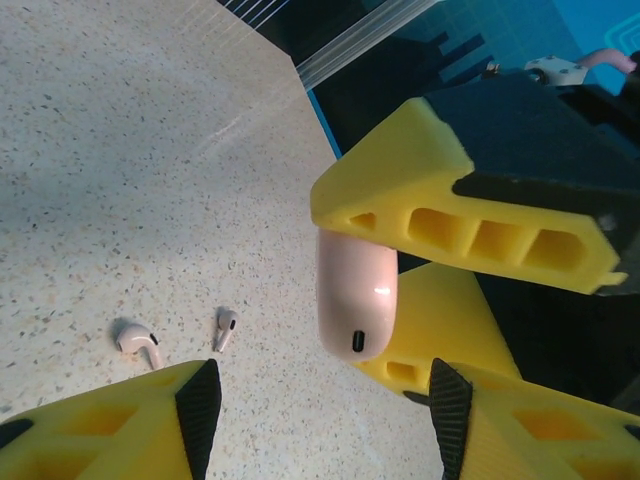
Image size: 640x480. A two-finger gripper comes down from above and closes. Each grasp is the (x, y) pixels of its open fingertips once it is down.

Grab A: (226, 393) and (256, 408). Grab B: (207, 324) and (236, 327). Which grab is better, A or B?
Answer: B

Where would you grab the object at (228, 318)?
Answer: [[206, 321], [236, 340]]

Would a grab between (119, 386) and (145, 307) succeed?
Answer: Yes

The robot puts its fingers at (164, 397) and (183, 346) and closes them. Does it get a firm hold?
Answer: No

